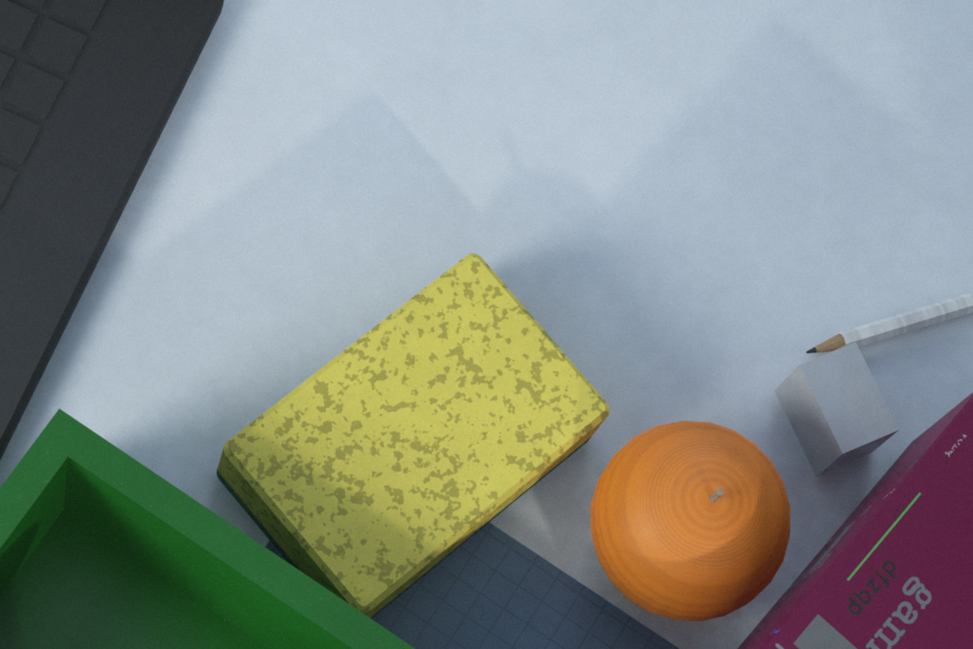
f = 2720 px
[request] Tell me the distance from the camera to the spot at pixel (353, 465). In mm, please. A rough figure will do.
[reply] 905 mm
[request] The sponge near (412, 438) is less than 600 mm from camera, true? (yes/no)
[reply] no
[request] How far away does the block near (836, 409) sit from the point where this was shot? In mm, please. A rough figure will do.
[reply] 943 mm
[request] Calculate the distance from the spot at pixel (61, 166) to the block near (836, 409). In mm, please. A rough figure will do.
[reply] 282 mm
